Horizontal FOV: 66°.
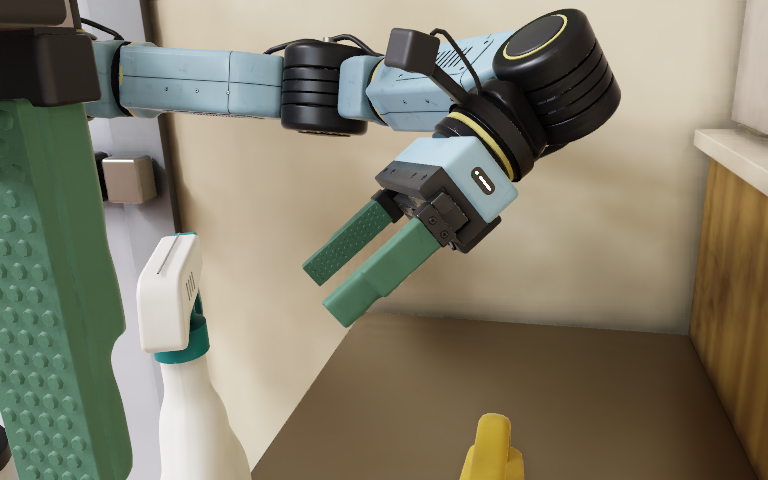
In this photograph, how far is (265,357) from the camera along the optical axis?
3.320ft

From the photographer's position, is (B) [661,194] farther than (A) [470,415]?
Yes

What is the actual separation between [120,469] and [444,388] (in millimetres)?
606

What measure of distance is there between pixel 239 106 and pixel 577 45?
376mm

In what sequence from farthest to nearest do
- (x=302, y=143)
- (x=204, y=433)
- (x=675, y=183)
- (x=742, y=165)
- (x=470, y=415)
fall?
(x=302, y=143)
(x=675, y=183)
(x=470, y=415)
(x=742, y=165)
(x=204, y=433)

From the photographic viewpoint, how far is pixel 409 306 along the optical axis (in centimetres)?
91.4

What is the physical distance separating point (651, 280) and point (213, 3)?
28.38 inches

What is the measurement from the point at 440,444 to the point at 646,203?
1.392ft

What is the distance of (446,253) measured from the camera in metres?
0.873

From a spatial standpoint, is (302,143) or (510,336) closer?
(510,336)

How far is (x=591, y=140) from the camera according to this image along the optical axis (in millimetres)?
775

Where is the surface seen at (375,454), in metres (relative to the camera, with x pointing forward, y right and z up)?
(0.587, -0.008, -0.211)

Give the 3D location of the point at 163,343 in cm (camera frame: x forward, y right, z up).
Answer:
(32.2, -11.9, -5.6)

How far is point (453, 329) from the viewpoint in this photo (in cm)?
84.0

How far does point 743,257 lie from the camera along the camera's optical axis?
1.971ft

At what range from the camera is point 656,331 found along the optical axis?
2.723 feet

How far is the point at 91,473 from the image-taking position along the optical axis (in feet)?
0.367

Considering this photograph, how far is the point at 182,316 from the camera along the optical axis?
32.4 centimetres

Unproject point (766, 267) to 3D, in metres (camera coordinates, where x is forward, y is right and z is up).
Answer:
(0.539, 0.345, -0.025)

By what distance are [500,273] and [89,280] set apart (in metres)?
0.788

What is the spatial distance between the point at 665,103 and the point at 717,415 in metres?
0.371

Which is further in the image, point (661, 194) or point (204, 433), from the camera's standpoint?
point (661, 194)

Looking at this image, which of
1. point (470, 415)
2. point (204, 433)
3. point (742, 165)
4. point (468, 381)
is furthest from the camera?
point (468, 381)
